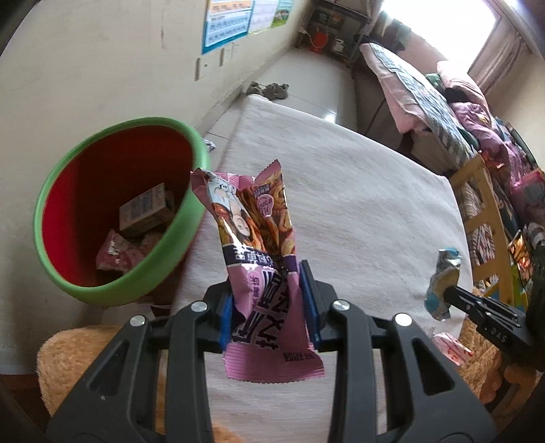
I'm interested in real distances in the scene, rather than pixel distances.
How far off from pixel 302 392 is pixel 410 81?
1.190 metres

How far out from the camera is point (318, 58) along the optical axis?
1.734 metres

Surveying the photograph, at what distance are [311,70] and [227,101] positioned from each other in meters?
1.048

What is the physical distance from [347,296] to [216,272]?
14.5cm

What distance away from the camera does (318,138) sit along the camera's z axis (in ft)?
1.054

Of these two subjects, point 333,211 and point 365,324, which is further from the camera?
point 333,211

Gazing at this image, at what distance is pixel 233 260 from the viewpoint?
9.6 centimetres

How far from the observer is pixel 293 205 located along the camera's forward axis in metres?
0.251

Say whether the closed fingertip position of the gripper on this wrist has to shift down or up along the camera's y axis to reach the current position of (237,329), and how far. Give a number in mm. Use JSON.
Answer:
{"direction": "down", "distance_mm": 19}

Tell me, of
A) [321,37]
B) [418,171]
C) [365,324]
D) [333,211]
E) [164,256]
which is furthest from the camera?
[321,37]

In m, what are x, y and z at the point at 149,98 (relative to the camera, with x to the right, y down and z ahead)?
(-0.314, -0.297, 0.411)

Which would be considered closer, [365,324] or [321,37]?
[365,324]

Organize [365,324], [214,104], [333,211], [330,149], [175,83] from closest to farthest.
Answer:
[365,324] → [333,211] → [330,149] → [175,83] → [214,104]

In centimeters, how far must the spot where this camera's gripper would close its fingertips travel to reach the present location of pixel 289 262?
2.7

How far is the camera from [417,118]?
508 millimetres

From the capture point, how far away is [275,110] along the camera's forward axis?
1.083 ft

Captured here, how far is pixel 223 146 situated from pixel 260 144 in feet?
2.071

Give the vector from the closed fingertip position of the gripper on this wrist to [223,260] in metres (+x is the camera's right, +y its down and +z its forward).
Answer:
(-0.048, 0.011, 0.071)

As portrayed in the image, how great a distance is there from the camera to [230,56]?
71.0 cm

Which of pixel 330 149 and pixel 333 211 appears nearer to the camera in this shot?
pixel 333 211

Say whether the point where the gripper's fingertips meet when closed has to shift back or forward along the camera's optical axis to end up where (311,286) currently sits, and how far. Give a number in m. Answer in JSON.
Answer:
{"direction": "back", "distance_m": 0.038}

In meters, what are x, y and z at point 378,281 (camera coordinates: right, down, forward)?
(0.135, 0.084, 0.231)

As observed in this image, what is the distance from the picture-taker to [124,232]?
305mm

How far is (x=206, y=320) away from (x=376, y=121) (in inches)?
41.80

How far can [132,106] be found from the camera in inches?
14.37

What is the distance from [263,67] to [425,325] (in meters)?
1.565

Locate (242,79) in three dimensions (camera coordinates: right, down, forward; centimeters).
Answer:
(-16.4, -74.9, 98.5)
